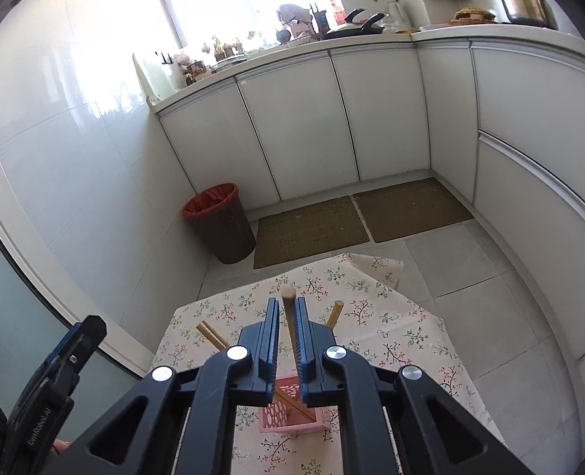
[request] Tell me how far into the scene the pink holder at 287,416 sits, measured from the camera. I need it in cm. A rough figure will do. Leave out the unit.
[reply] 28
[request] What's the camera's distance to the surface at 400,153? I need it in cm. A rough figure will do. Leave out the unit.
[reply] 105
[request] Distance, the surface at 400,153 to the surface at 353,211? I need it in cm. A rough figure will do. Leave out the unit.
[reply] 38
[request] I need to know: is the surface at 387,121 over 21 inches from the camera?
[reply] yep
